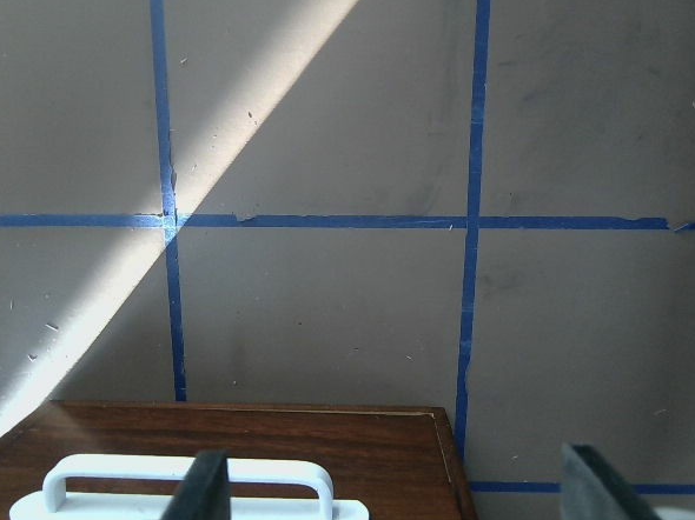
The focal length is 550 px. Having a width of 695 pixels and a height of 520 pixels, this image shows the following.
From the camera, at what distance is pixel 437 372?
18.12 inches

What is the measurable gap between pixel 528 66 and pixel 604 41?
57mm

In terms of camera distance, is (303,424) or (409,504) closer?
(409,504)

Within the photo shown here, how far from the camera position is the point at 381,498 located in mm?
343

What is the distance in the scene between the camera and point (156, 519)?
308mm

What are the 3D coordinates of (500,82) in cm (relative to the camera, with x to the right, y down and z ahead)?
(11.4, -13.2, 40.8)

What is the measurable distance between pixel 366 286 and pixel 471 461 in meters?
0.183

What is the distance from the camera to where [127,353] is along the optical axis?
467mm

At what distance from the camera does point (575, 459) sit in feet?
0.446

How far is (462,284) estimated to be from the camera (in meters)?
0.443

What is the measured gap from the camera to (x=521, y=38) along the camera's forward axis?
15.78 inches

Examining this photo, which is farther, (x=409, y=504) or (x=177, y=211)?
(x=177, y=211)

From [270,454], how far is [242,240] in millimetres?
166

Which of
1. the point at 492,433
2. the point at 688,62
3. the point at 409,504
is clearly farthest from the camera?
the point at 492,433

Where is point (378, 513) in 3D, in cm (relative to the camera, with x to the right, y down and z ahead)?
(1.9, 15.3, 33.0)

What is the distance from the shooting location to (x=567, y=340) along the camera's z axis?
0.450 meters

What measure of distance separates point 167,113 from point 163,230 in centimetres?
9.1

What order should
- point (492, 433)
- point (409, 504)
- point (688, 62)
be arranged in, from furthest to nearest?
1. point (492, 433)
2. point (688, 62)
3. point (409, 504)

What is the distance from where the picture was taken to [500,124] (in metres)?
0.415

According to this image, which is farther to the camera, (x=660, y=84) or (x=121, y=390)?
(x=121, y=390)

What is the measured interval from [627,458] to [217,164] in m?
0.426

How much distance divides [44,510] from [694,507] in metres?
0.514

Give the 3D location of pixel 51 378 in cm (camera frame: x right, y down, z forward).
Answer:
(-25.7, 10.3, 47.4)
